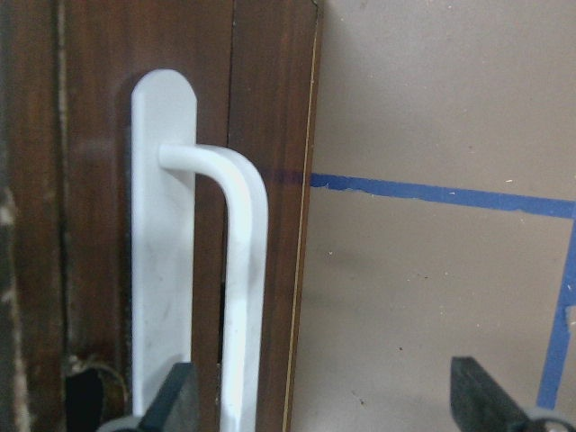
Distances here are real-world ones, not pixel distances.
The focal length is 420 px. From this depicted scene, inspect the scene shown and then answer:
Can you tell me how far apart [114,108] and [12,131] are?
2.9cm

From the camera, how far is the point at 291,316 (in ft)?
0.924

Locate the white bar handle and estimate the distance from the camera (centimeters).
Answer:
(238,298), 12.1 centimeters

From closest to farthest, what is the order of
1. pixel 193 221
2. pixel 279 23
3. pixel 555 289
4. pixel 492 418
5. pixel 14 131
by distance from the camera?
pixel 14 131
pixel 492 418
pixel 193 221
pixel 279 23
pixel 555 289

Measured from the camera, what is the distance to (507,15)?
22.6 centimetres

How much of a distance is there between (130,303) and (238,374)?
0.039m

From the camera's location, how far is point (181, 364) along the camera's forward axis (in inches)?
5.49

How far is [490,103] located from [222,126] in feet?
0.521

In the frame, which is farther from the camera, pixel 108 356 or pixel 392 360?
pixel 392 360

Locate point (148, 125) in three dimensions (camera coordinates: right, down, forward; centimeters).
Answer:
(-4.1, -2.5, 11.7)

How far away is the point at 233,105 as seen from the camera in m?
0.170

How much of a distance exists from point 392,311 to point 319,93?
151mm

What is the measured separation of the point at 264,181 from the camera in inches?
8.31

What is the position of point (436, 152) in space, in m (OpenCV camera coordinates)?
(0.086, -0.037, 0.250)

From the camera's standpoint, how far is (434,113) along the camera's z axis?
0.809ft

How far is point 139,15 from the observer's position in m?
0.114

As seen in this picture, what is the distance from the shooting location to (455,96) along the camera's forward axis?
241 millimetres
